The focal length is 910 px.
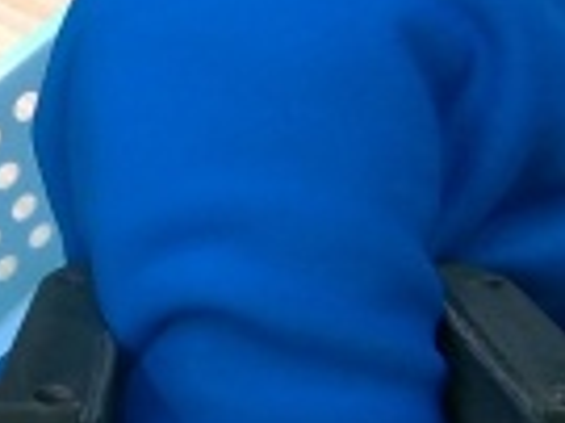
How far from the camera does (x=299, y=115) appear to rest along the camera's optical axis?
3.25 inches

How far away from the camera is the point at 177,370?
0.078m

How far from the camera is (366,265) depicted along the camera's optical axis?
0.080 meters

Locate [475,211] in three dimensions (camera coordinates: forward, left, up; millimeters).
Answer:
(93, -19, 0)

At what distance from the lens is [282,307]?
77mm

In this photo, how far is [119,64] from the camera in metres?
0.088

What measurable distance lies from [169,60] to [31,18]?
0.294 metres

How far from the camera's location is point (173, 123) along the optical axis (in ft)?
0.274

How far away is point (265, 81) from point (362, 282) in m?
0.020

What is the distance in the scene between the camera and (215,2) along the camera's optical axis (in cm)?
8.8

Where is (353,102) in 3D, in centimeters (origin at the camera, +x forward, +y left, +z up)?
(8.3, -0.6, 1.0)

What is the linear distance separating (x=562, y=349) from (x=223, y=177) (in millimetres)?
33

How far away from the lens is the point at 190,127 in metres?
0.083

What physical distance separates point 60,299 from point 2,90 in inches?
6.33

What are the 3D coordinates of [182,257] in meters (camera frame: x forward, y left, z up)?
(0.079, 0.009, -0.004)

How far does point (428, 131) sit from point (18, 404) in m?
0.044

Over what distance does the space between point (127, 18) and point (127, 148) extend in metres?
0.015

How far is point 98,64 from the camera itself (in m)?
0.090
